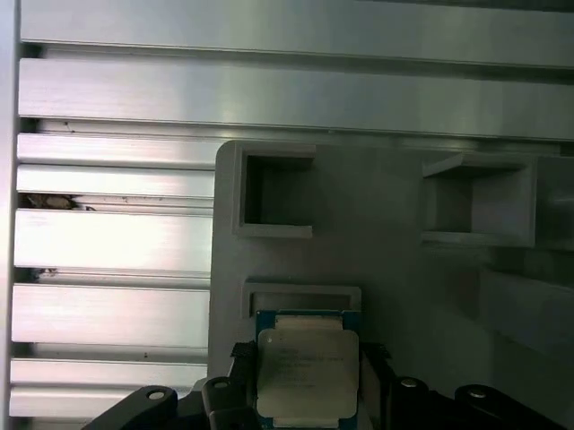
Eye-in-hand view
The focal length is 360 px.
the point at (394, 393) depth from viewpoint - 10.5 cm.
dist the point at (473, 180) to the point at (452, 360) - 9.5 cm.
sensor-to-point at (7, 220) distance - 18.5 cm.
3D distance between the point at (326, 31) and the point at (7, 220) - 19.7 cm.
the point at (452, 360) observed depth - 18.5 cm.
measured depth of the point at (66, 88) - 18.6 cm.
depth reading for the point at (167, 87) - 18.7 cm.
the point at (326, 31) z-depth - 18.9 cm.
